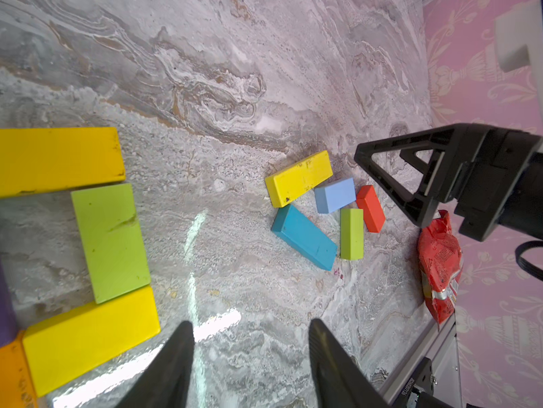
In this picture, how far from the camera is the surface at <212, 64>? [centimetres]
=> 18.7 cm
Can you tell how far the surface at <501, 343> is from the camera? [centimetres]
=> 58.6 cm
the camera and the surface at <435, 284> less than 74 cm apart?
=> Yes
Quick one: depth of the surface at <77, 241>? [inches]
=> 4.9 in
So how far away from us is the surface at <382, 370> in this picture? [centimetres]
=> 36.9 cm
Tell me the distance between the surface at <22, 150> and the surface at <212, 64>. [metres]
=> 0.141 m
